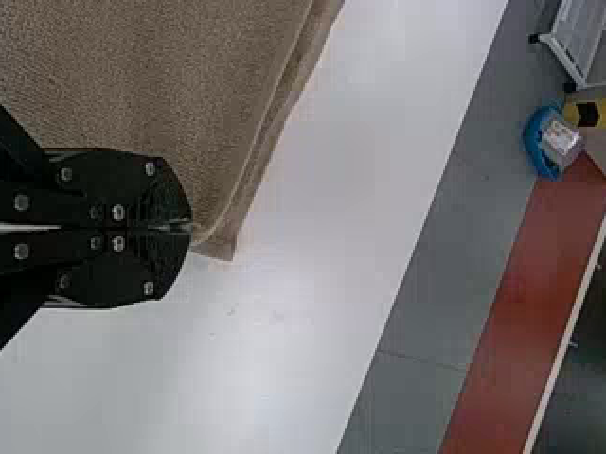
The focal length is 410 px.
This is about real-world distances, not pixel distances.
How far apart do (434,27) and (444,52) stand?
0.081 feet

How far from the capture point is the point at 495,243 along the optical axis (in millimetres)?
1835

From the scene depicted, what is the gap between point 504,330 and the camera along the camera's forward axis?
78.83 inches

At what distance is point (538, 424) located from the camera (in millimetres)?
2378

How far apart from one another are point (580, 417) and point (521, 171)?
78.95 inches

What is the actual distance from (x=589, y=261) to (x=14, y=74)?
2.908 m

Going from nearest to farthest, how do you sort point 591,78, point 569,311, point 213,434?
point 213,434
point 591,78
point 569,311

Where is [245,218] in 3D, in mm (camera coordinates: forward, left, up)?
(310, 43, 6)

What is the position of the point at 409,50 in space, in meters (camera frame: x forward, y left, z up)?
(0.366, -0.097, 0.161)

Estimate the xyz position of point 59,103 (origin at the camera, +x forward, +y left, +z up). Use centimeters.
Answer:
(24.2, 13.9, 7.1)

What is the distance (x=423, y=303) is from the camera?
1.640 m

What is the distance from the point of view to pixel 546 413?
2.416 m

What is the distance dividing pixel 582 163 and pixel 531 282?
73.6 centimetres

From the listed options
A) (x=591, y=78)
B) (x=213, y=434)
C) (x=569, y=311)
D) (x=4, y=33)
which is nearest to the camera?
(x=4, y=33)

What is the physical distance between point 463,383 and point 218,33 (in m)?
1.990

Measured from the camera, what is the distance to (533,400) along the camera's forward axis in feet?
7.515

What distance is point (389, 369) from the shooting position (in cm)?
159.4

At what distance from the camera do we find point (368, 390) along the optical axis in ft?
5.100

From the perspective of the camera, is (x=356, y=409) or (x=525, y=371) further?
(x=525, y=371)

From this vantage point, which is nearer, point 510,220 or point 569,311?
point 510,220

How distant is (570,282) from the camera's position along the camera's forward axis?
230.9cm

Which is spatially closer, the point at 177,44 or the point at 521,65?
the point at 177,44

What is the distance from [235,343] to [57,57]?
222mm
